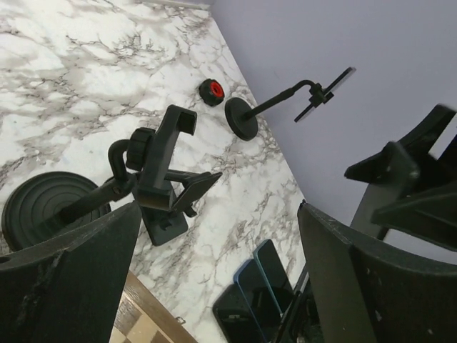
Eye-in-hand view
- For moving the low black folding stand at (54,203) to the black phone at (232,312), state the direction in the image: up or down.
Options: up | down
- down
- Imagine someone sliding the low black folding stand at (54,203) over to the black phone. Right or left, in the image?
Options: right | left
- right
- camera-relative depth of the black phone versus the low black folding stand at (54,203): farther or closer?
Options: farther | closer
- farther
